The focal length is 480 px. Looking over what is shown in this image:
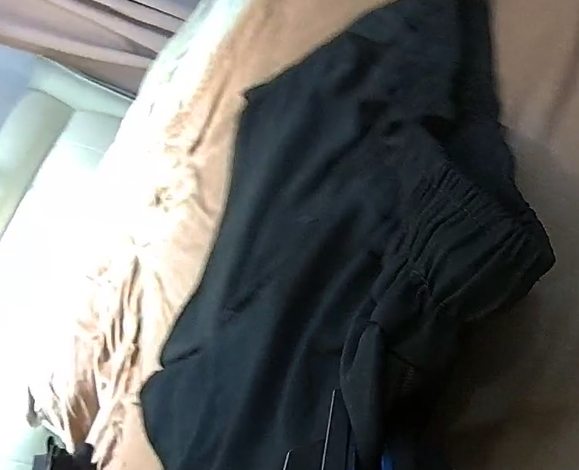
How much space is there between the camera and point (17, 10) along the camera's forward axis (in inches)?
46.69

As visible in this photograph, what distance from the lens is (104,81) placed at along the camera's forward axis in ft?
4.79

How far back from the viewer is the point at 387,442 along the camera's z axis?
97 mm

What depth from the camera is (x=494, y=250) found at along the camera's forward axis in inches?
4.42

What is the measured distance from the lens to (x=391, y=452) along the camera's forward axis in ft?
0.30

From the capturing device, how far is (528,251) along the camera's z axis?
0.359 ft

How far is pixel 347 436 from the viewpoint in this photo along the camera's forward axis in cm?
9.8

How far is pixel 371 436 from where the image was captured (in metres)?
0.10
